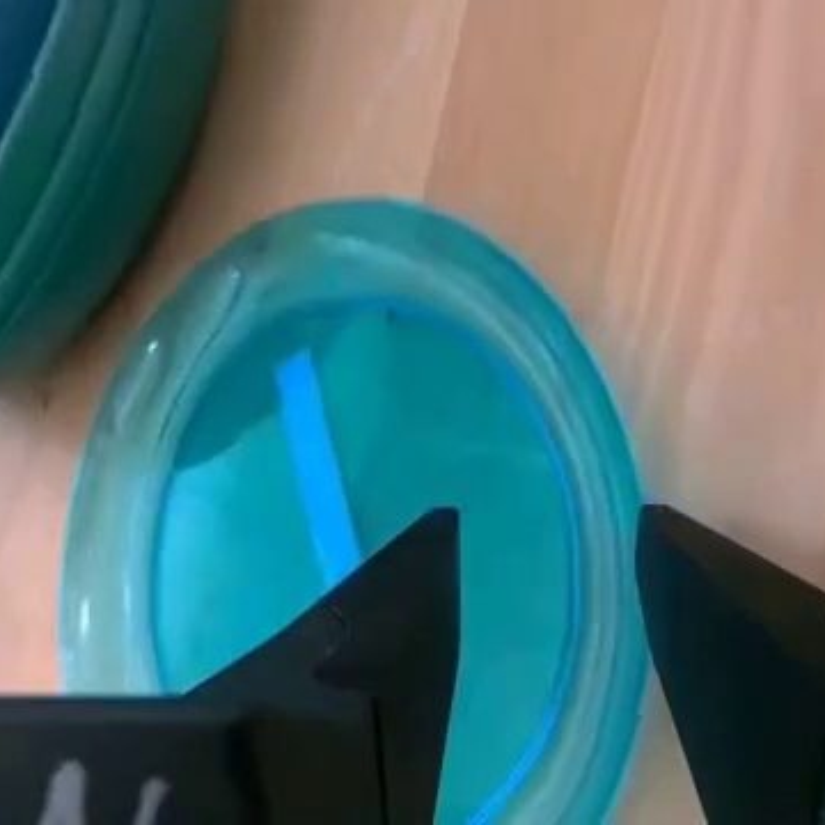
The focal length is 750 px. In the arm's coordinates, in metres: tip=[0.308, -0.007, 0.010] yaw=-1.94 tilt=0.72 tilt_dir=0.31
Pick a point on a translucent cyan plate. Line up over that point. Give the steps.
Translucent cyan plate: pixel (356, 388)
Going straight down, the gripper lands at: (609, 551)
Gap right in the picture ≈ -0.059 m
Gap up in the picture ≈ 0.038 m
Picture right, in the arm's axes = (cos(yaw), sin(yaw)) = (cos(-1.94), sin(-1.94)) = (-0.361, -0.933)
Picture up, in the arm's axes = (-sin(yaw), cos(yaw)) = (0.933, -0.361)
Move = gap right × picture right + gap up × picture up = -0.059 × (-0.361, -0.933) + 0.038 × (0.933, -0.361) = (0.057, 0.041) m
Goal = tip + move = (0.308, -0.007) + (0.057, 0.041) = (0.365, 0.034) m
Distance to move = √(0.057² + 0.041²) = 0.070 m
Lined up already (within 0.02 m)? 0.070 ≥ 0.02, so no
